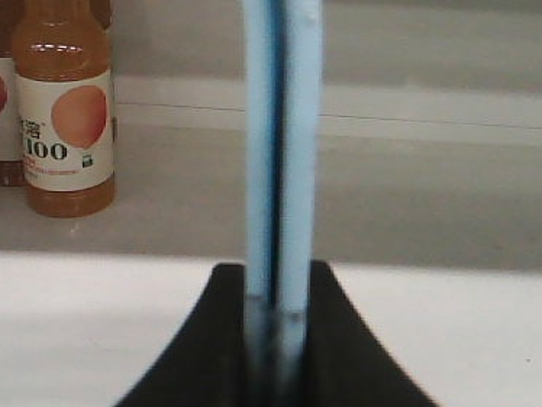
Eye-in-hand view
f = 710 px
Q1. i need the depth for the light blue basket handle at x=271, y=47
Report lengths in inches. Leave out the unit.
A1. 3.6

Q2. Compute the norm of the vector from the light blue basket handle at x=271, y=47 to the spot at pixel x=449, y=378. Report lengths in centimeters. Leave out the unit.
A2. 33.8

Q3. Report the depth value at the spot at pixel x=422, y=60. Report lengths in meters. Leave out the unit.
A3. 0.628

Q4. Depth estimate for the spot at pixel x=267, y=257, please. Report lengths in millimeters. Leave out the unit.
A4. 100

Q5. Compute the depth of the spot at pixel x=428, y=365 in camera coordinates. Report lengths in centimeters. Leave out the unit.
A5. 40.0

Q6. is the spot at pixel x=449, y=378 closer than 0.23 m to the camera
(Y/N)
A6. N

